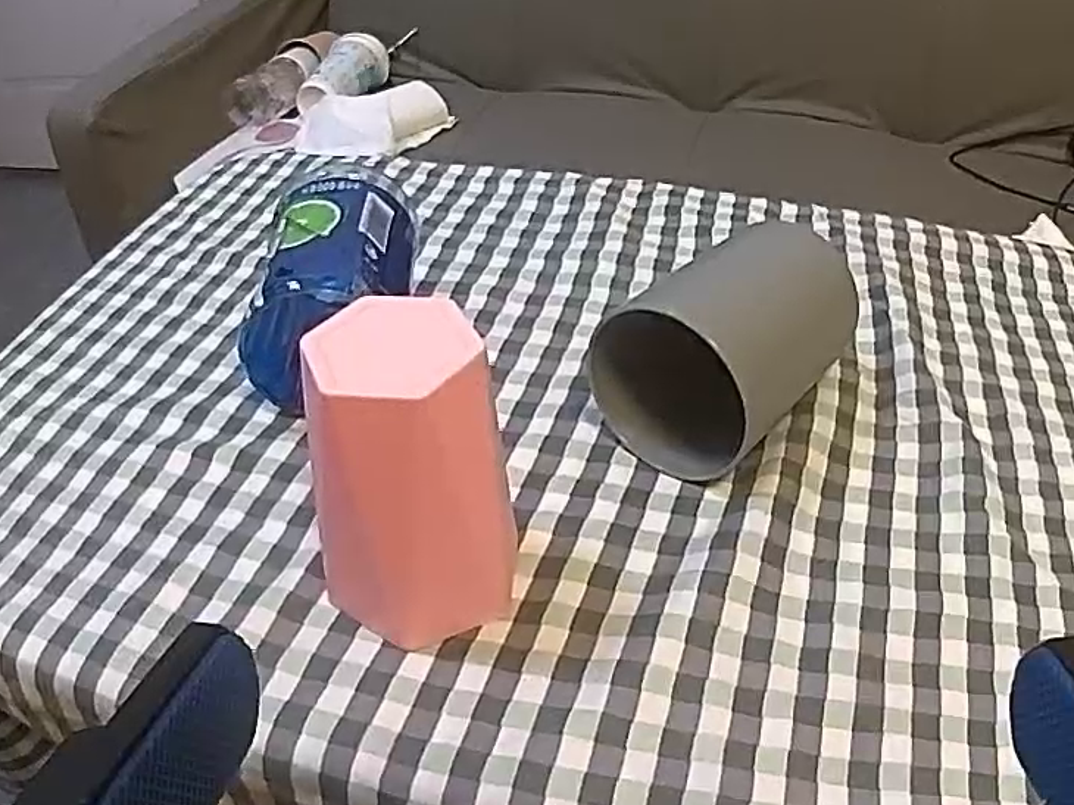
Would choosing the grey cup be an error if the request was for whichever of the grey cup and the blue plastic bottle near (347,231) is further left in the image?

yes

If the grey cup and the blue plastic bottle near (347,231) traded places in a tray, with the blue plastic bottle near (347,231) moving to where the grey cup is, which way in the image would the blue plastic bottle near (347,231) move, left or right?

right

